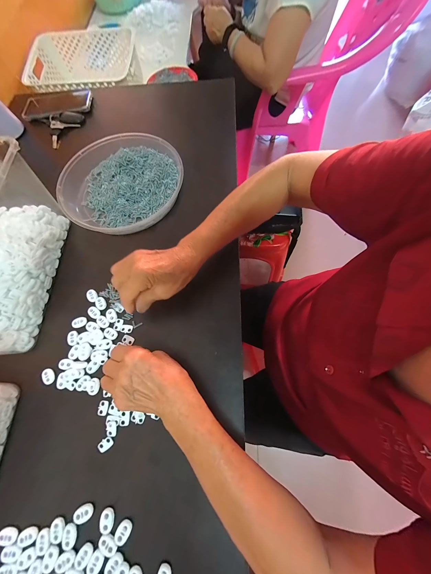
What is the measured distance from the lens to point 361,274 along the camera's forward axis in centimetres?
23.3

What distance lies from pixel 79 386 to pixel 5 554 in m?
0.186

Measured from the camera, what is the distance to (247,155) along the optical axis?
1079 mm

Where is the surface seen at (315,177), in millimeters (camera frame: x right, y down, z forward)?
(121, -132, 256)

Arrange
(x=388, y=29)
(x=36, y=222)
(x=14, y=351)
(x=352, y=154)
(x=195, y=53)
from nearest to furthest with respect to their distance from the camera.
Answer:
(x=352, y=154)
(x=14, y=351)
(x=36, y=222)
(x=388, y=29)
(x=195, y=53)

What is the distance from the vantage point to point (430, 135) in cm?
17.5

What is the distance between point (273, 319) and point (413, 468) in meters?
0.287

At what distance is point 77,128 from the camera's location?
527 mm

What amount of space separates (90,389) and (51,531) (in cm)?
15.4

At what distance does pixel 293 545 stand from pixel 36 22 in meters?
1.816

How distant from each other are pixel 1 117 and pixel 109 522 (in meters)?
0.792

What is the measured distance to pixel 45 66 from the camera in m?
0.674

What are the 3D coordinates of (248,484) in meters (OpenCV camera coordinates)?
(0.032, 0.192, 0.206)

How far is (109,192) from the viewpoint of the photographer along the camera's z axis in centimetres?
41.6

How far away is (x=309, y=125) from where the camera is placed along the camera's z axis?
0.990m

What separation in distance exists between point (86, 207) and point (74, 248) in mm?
90

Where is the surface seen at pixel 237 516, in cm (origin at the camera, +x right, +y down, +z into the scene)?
(2.0, 21.4, 19.8)

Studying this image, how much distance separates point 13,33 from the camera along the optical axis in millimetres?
963

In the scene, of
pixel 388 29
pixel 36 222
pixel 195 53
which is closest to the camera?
pixel 36 222

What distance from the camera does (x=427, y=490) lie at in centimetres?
17.4

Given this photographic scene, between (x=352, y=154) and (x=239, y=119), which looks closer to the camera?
(x=352, y=154)

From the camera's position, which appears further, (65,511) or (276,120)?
(276,120)

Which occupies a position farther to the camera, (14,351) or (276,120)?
(276,120)
